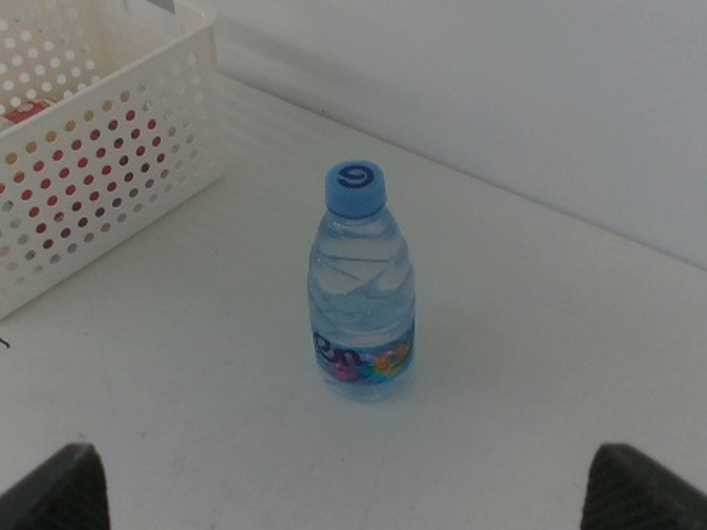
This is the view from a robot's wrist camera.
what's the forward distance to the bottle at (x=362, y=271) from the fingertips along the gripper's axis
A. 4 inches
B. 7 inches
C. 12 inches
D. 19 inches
C
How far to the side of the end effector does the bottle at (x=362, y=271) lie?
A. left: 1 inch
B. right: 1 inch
B
